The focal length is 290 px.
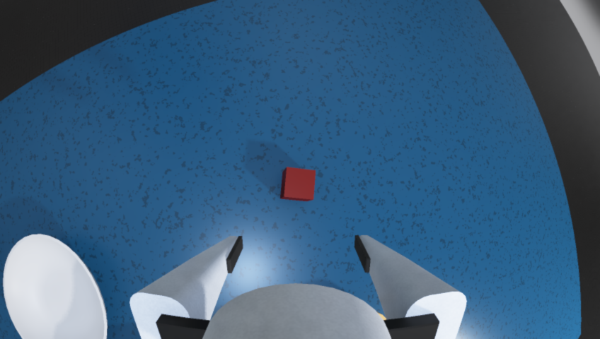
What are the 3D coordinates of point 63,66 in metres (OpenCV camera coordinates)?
(-0.299, -0.130, 0.256)

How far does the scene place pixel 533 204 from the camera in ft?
1.198

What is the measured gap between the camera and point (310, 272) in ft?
0.913

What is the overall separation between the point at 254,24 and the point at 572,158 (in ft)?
8.209

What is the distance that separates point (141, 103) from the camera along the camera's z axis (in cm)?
27.2

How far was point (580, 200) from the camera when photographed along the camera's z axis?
147.0 cm

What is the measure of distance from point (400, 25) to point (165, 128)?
13.55 inches

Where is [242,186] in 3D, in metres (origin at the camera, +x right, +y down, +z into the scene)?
(-0.057, 0.017, 0.280)

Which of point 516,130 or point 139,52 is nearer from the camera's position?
point 139,52

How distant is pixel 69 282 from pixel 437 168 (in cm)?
45.2

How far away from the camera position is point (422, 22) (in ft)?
1.226

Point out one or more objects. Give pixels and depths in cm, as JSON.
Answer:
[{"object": "bowl", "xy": [52, 292], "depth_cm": 21.1}, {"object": "cube", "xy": [298, 184], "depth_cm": 26.3}]

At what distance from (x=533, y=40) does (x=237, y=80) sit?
2.626 metres

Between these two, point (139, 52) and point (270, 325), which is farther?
point (139, 52)

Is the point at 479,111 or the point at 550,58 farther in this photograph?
the point at 550,58

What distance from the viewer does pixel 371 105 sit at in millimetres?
325

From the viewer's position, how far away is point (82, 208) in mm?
240

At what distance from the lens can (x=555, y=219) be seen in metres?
0.376
